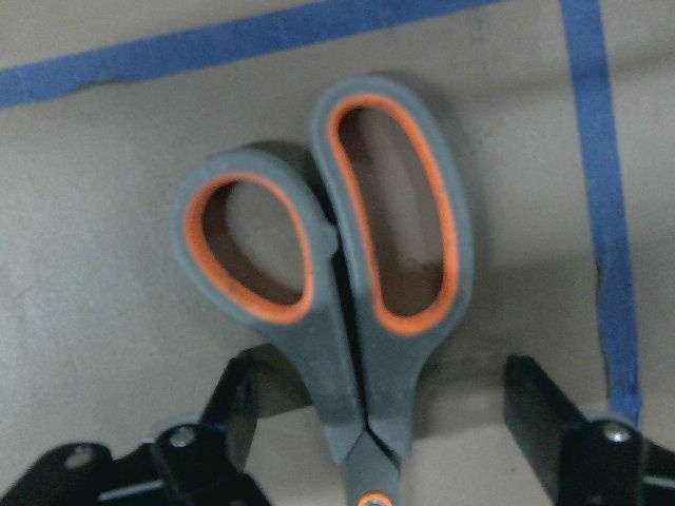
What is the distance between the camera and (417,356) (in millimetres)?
144

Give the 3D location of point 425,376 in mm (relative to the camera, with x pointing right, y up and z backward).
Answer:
(27, -40, -157)

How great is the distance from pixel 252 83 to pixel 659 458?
0.137 metres

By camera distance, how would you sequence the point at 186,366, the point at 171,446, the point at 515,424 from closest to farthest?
the point at 171,446 → the point at 515,424 → the point at 186,366

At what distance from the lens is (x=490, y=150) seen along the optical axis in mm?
147

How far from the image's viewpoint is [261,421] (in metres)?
0.159

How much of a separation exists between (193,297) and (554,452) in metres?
0.109

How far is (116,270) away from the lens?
15.4cm

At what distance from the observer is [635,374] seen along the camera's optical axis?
0.510 feet

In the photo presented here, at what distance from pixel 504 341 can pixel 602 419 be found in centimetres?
5.0

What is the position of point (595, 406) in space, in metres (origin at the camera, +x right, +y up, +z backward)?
(0.082, -0.050, -0.158)

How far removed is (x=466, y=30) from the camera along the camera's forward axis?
0.468ft

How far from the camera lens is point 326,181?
0.467 feet

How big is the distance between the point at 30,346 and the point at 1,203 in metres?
0.046

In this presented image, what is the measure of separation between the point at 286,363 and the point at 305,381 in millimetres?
14

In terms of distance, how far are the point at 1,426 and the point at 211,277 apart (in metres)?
0.092

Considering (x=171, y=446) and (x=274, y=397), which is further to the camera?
(x=274, y=397)

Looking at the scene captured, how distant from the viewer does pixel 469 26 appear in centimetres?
14.3

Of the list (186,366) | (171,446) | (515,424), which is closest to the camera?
(171,446)

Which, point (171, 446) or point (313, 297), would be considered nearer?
point (171, 446)

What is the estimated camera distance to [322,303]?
0.141 m

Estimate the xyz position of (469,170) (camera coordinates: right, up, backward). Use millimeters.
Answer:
(39, 25, -148)
